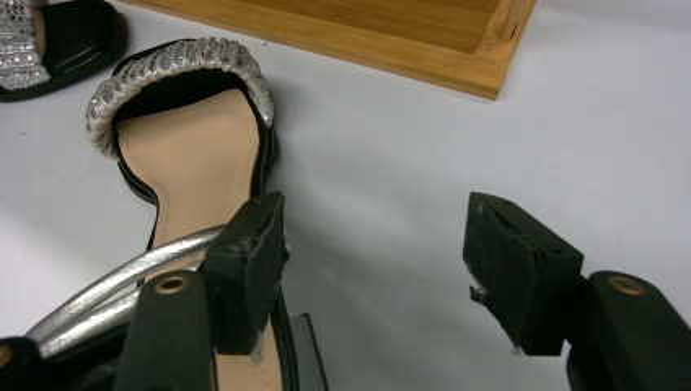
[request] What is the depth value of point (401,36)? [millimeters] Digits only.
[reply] 220
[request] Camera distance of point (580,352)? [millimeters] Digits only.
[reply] 66
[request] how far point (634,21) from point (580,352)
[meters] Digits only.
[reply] 0.229
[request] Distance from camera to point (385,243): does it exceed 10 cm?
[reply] yes
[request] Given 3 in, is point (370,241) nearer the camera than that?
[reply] no
